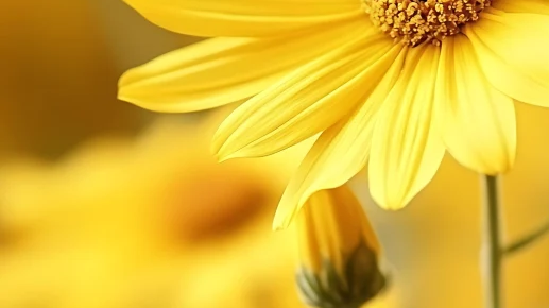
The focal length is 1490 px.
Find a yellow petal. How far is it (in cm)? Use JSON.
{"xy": [226, 69], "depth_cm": 14.6}
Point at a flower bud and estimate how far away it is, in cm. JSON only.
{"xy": [337, 253], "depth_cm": 14.6}
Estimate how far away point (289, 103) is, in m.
0.14
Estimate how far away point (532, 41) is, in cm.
13.6
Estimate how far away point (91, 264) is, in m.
0.19
